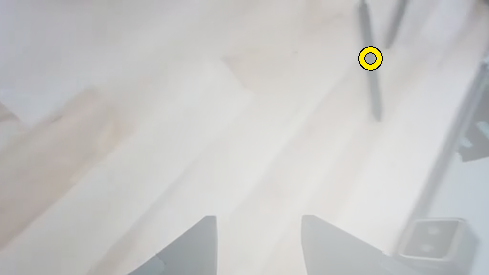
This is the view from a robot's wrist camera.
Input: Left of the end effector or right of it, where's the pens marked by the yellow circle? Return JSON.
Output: {"value": "right"}
